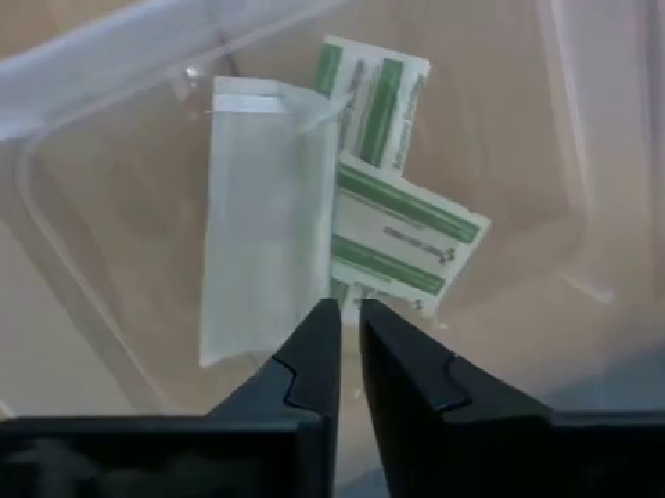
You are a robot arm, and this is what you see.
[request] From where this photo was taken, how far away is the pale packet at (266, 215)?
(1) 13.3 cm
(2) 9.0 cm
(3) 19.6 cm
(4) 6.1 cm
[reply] 1
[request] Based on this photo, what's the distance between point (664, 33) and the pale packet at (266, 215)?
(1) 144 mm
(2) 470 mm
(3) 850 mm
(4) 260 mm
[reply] 1
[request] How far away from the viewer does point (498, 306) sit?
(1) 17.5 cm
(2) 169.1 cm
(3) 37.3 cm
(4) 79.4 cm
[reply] 1
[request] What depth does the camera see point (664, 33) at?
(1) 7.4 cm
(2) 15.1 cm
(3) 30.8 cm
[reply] 2
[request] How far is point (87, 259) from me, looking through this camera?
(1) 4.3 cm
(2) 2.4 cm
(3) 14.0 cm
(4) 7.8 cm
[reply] 3
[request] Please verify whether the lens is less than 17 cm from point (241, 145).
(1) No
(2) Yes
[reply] 2
